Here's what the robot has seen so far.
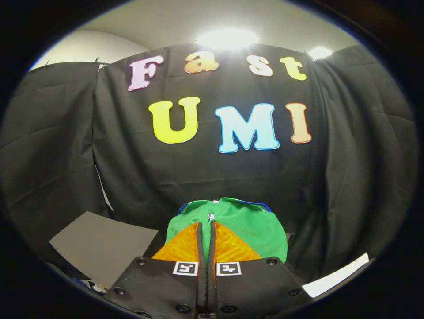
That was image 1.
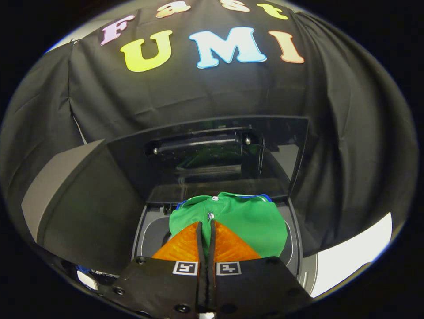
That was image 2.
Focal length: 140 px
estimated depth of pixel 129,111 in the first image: 79.1 centimeters
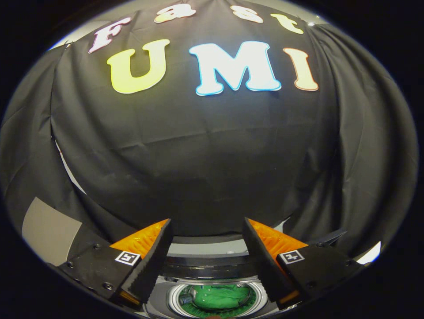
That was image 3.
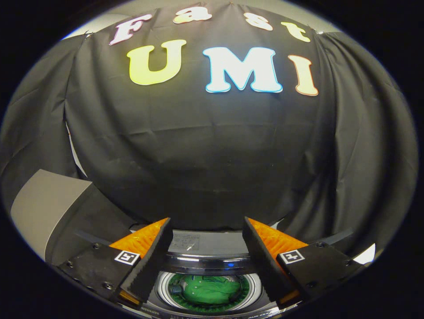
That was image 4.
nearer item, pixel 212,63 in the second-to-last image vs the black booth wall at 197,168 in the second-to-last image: Pixel 212,63 in the second-to-last image
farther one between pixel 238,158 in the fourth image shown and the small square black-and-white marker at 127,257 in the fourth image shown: Pixel 238,158 in the fourth image shown
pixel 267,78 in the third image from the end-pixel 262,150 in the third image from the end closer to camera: Pixel 262,150 in the third image from the end
